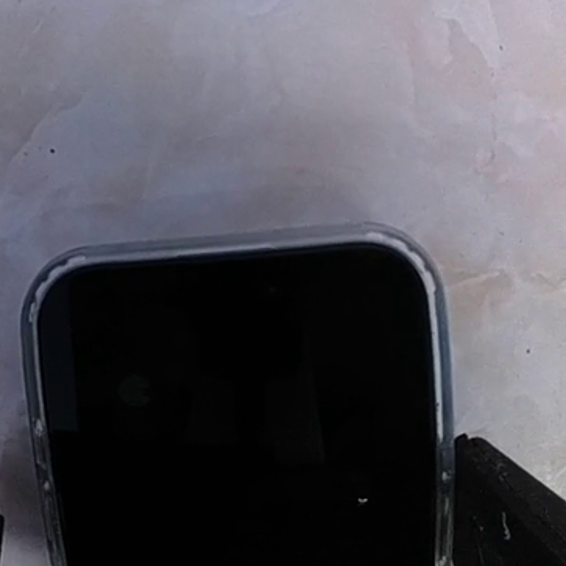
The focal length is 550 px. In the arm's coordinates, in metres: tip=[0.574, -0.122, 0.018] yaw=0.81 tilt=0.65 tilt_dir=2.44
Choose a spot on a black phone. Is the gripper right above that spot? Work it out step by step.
Black phone: at (236, 412)
Going straight down, the gripper lands at: (220, 480)
Gap right in the image ≈ 0.004 m
Gap up in the image ≈ 0.015 m
Image right, in the arm's axes = (cos(yaw), sin(yaw)) = (cos(0.81), sin(0.81)) = (0.689, 0.724)
Image up, in the arm's axes = (-sin(yaw), cos(yaw)) = (-0.724, 0.689)
Move = gap right × image right + gap up × image up = 0.004 × (0.689, 0.724) + 0.015 × (-0.724, 0.689) = (-0.008, 0.013) m
Goal = tip + move = (0.574, -0.122) + (-0.008, 0.013) = (0.566, -0.109) m
Length of the move = √((-0.008)² + 0.013²) = 0.015 m
Lined up (within 0.02 m)? 0.015 < 0.02, so yes
